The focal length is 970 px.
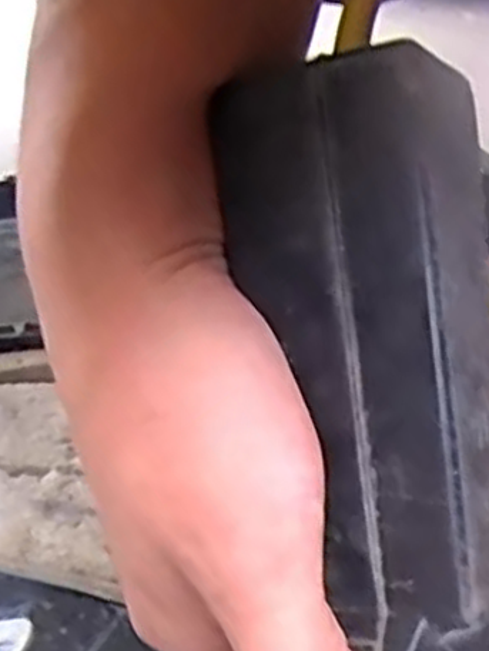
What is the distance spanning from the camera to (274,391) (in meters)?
0.19

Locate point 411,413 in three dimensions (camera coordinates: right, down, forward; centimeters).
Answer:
(3.4, 1.8, 19.9)

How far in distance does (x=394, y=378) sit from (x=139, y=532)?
6.1 centimetres

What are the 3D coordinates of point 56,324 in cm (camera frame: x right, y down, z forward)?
(-3.9, 0.0, 20.6)

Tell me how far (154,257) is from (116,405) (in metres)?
0.03

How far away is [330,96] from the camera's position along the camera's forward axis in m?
0.20

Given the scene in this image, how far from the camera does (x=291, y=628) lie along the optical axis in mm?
180

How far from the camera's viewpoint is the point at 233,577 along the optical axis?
180 mm

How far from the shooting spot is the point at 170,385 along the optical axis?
190 millimetres

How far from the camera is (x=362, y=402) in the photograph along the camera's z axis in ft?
0.66

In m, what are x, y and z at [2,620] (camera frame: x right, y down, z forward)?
(-0.087, 0.105, 0.341)

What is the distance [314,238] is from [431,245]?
0.02 meters

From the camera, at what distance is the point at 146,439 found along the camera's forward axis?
0.19 meters

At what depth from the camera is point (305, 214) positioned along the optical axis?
0.20 meters

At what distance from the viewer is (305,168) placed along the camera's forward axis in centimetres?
20.4

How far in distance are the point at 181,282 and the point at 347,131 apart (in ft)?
0.14
